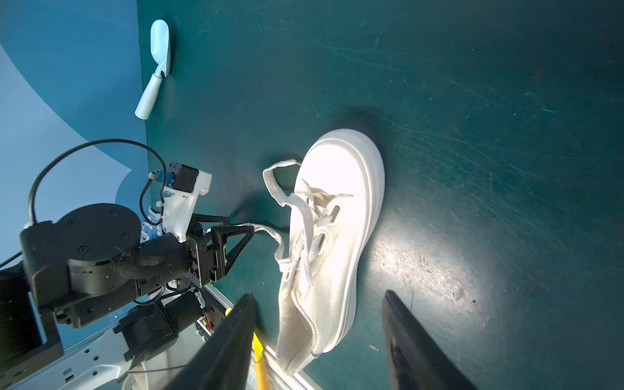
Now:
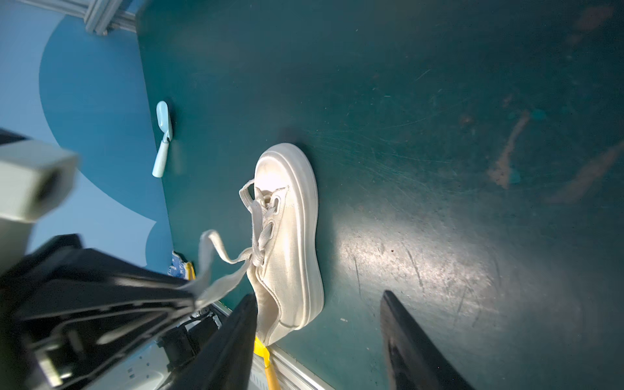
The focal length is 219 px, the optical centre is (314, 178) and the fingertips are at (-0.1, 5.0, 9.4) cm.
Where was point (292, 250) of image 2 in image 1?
[343, 274]
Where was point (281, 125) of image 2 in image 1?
[345, 103]
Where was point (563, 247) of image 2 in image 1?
out of view
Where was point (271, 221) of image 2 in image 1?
[323, 232]
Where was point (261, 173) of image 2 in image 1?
[317, 163]
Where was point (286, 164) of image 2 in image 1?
[362, 164]
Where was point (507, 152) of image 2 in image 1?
out of view
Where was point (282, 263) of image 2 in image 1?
[328, 287]
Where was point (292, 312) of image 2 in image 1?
[325, 342]
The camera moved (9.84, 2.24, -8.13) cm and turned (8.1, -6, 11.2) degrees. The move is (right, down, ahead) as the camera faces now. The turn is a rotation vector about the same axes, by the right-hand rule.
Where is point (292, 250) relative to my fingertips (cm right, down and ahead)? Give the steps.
Match in image 1: (343, 274)
Lens distortion: small
With the camera's turn undone = (343, 274) rotated by (-8.1, 6, -11.2) degrees = (393, 306)
Parallax in x = 393 − 292 = 101 px
Pixels from centre = 393 − 314 = 79 px
Depth = (focal length × move right − pixels from centre × move ahead) ÷ parallax = (219 × 9.84 − 79 × (-8.13)) ÷ 101 = (2154.96 − (-642.27)) ÷ 101 = 2797.23 ÷ 101 = 27.7 cm
Right of the camera ≈ -2.8 cm
Down from the camera ≈ 8.6 cm
Offset = (right, down, depth) − fingertips = (-2.8, 8.6, 27.7) − (-0.1, 5.0, 9.4) = (-2.7, 3.6, 18.3) cm
Would the fingertips close on that exact spot? no
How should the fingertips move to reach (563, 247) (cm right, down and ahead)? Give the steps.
Match in image 1: out of view, so can't triangulate
Depth ≈ 16.7 cm
Right of the camera ≈ 19.0 cm
Down from the camera ≈ 5.0 cm
Offset = (right, down, depth) − fingertips = (19.0, 5.0, 16.7) − (-0.1, 5.0, 9.4) = (19.1, 0.0, 7.3) cm
Would the fingertips close on that exact spot? no
